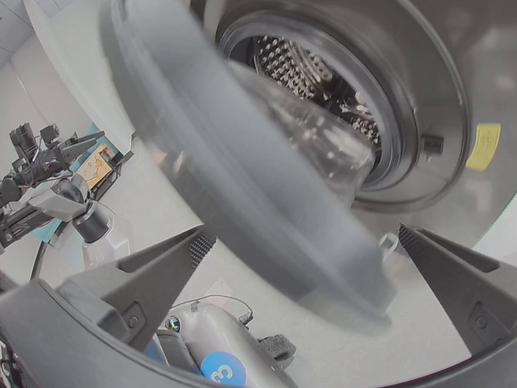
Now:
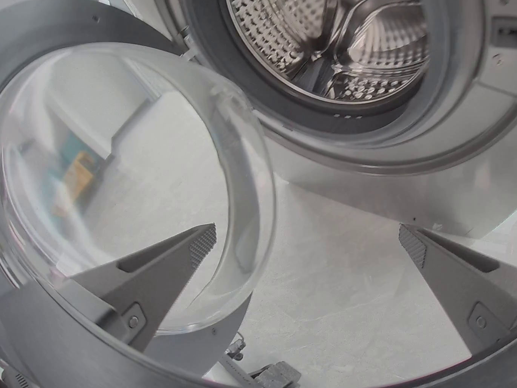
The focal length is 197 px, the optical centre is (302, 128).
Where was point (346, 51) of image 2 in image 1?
[353, 96]
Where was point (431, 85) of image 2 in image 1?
[385, 163]
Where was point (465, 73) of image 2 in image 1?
[408, 161]
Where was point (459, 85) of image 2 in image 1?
[403, 167]
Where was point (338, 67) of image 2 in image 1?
[346, 108]
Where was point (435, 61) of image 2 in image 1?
[386, 152]
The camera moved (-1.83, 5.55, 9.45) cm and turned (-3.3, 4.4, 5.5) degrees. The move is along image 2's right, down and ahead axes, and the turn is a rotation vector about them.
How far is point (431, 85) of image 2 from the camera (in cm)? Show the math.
Match in image 1: (385, 163)
Lens distortion: too large to triangulate
Estimated depth ≈ 14.0 cm
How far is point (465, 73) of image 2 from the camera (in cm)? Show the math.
Match in image 1: (408, 161)
Lens distortion: too large to triangulate
Estimated depth ≈ 11.6 cm
